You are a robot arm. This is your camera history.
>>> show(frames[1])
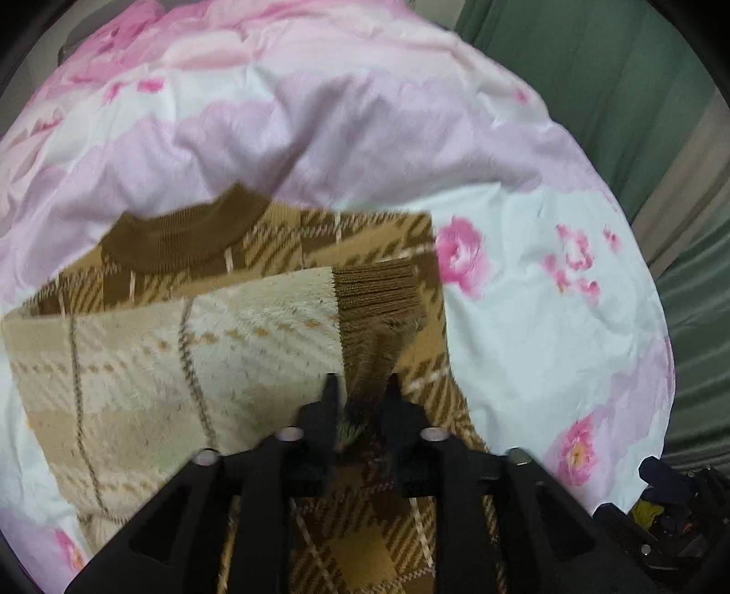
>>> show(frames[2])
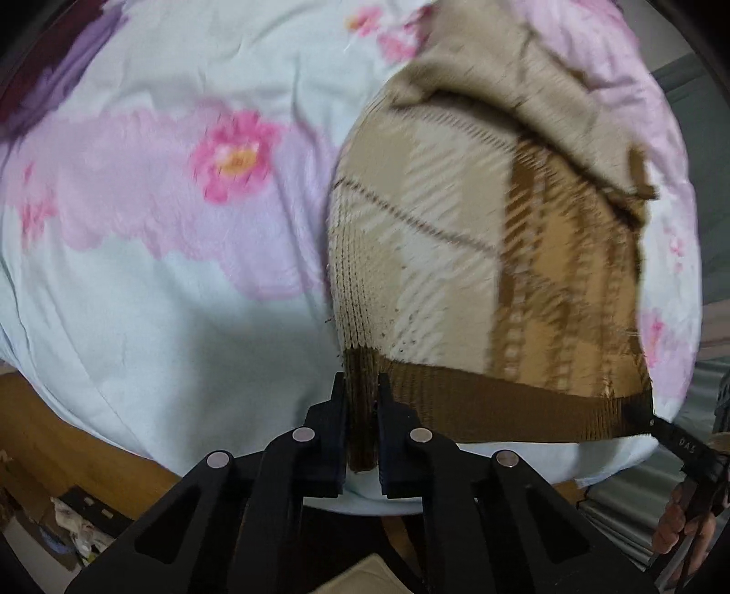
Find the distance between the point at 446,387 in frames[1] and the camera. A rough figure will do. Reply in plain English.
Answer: Depth: 157 mm.
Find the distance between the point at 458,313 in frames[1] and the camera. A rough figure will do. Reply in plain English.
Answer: The depth is 204 mm.
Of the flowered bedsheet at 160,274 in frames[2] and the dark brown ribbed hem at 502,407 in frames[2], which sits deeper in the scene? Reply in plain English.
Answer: The dark brown ribbed hem is further.
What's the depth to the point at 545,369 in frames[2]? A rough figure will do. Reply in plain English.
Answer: It's roughly 184 mm from the lens.
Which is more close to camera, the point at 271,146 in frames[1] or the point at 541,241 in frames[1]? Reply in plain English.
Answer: the point at 271,146 in frames[1]
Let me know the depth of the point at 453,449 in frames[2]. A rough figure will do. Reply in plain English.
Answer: That's 70 mm.
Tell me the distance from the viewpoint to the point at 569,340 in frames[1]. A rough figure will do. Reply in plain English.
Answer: That's 215 mm.
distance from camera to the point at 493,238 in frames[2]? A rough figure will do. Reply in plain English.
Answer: Looks like 171 mm.
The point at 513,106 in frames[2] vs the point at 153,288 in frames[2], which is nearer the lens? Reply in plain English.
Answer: The point at 153,288 in frames[2] is closer.
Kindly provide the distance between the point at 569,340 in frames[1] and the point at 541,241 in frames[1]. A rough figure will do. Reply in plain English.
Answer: 103 mm
